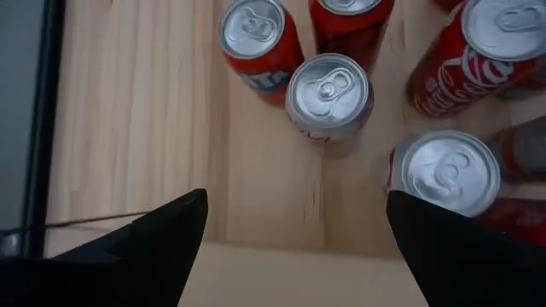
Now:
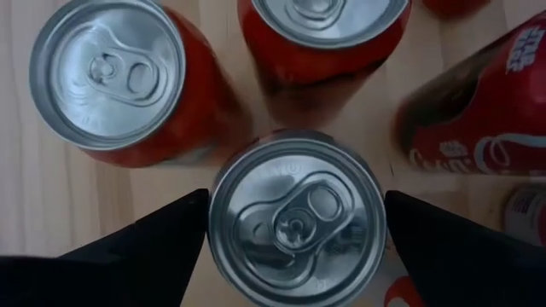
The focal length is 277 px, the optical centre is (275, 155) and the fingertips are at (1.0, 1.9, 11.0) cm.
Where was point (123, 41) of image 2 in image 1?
[258, 14]
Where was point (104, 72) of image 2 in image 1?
[249, 27]
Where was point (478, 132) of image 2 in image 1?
[436, 66]
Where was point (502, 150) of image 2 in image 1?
[446, 73]
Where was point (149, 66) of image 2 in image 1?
[269, 25]
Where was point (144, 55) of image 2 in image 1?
[267, 20]
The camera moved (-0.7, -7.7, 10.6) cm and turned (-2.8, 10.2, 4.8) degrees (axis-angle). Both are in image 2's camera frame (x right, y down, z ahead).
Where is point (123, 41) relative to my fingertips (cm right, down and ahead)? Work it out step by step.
Same point in image 1: (258, 14)
Lens distortion: small
Without the rotation = (258, 14) rotated by (2.8, -10.2, -4.8) degrees = (193, -4)
Parallax in x = 193 - 123 = 70 px
Pixels from centre = 193 - 275 = -82 px
Depth = (focal length * move right - pixels from centre * move ahead) / parallax = (277 * (-0.7) - (-82) * 10.6) / 70 = (-193.9 - (-869.2)) / 70 = 675.3 / 70 = 9.6 cm
Right of the camera = (x - centre x) * depth / focal length = (123 - 275) * 9.6 / 277 = -5.3 cm
Down from the camera = (y - centre y) * depth / focal length = (41 - 155) * 9.6 / 277 = -4.0 cm
Offset = (right, down, depth) - fingertips = (-5.3, -4.0, 9.6) - (1.0, 1.9, 11.0) = (-6.3, -5.9, -1.4) cm
If I closed now, would that point be between the fingertips? no
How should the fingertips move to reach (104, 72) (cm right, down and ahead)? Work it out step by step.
Same point in image 1: (249, 27)
Lens distortion: small
Without the rotation = (249, 27) rotated by (2.8, -10.2, -4.8) degrees = (185, 10)
Parallax in x = 185 - 104 = 81 px
Pixels from centre = 185 - 275 = -90 px
Depth = (focal length * move right - pixels from centre * move ahead) / parallax = (277 * (-0.7) - (-90) * 10.6) / 81 = (-193.9 - (-954)) / 81 = 760.1 / 81 = 9.4 cm
Right of the camera = (x - centre x) * depth / focal length = (104 - 275) * 9.4 / 277 = -5.8 cm
Down from the camera = (y - centre y) * depth / focal length = (72 - 155) * 9.4 / 277 = -2.8 cm
Offset = (right, down, depth) - fingertips = (-5.8, -2.8, 9.4) - (1.0, 1.9, 11.0) = (-6.8, -4.7, -1.6) cm
If I closed now, would that point be between the fingertips? no
